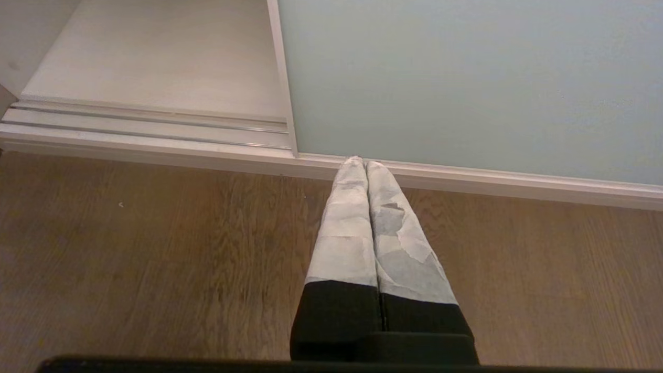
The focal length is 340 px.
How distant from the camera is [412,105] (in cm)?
56.2

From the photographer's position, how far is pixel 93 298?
68.4 centimetres

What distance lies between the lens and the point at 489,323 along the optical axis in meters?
0.692

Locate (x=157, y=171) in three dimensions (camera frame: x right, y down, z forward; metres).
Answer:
(-0.421, -0.036, 0.812)

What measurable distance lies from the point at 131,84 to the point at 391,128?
0.650m

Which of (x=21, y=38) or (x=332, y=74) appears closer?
(x=332, y=74)

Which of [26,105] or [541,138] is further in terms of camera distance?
[26,105]

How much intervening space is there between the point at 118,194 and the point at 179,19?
0.507m

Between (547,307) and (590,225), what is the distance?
24.0 cm

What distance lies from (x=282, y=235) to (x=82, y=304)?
42.7 centimetres

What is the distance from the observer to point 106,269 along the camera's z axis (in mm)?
708

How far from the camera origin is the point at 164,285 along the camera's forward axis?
0.700 meters

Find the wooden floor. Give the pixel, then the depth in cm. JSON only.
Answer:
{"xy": [152, 250], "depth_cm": 73.1}

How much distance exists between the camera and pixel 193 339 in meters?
0.658

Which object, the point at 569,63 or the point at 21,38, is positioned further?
the point at 21,38

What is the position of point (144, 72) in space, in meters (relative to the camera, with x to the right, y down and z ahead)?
(-0.468, -0.286, 0.839)

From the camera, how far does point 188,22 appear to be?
0.918 metres

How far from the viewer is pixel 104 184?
79.2cm
